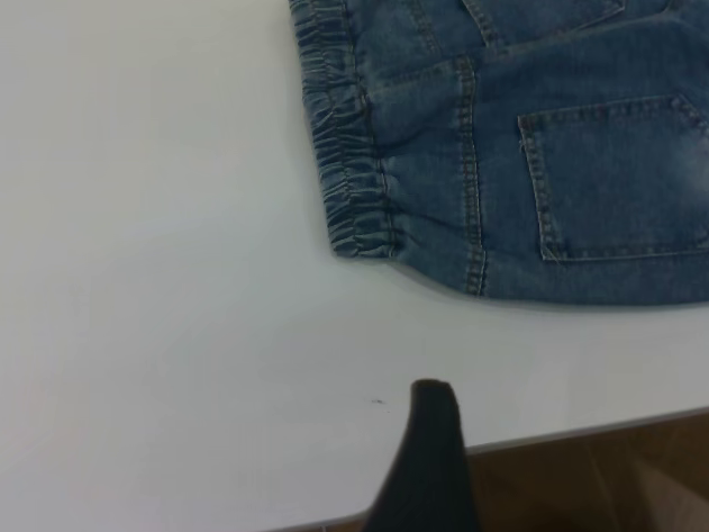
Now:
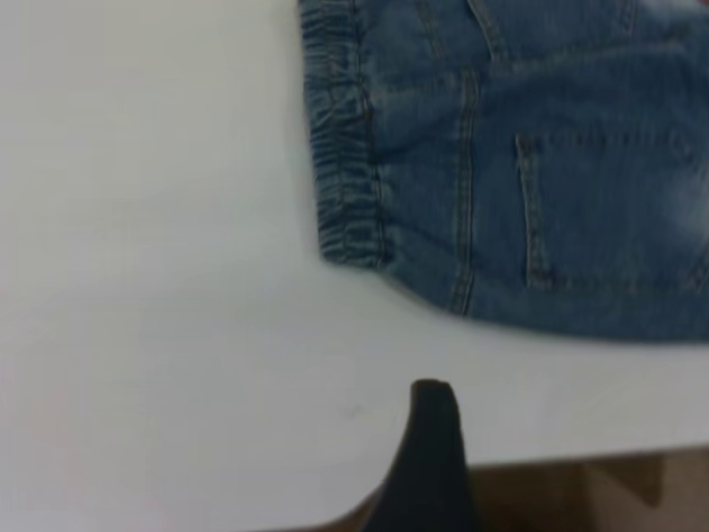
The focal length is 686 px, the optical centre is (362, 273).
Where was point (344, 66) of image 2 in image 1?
[341, 68]
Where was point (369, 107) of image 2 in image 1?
[367, 103]
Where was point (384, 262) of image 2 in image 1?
[396, 251]
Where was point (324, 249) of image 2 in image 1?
[334, 244]
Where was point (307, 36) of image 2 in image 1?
[303, 44]
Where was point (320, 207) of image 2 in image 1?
[328, 204]
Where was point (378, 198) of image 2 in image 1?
[384, 190]
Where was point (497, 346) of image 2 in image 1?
[517, 325]
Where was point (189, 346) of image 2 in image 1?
[210, 350]
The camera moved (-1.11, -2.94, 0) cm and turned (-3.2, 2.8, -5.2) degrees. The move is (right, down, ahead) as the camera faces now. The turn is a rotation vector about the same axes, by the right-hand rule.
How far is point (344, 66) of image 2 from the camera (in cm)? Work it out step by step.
In image 1: (341, 68)
Lens distortion: small
With the camera's turn undone = (341, 68) rotated by (3.2, -2.8, 5.2) degrees = (328, 22)
Parallax in y = 22 - 66 = -44 px
Pixels from centre = 22 - 273 = -251 px
Depth = (focal length * move down - pixels from centre * move ahead) / parallax = (686 * (-2.94) - (-251) * 0) / (-44) = (-2016.84 - 0) / (-44) = -2016.84 / (-44) = 45.8 cm
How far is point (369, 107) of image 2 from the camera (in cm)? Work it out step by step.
In image 1: (367, 103)
Lens distortion: small
With the camera's turn undone = (367, 103) rotated by (3.2, -2.8, 5.2) degrees = (351, 61)
Parallax in y = 61 - 107 = -46 px
Pixels from centre = 61 - 273 = -212 px
Depth = (focal length * move down - pixels from centre * move ahead) / parallax = (686 * (-2.94) - (-212) * 0) / (-46) = (-2016.84 - 0) / (-46) = -2016.84 / (-46) = 43.8 cm
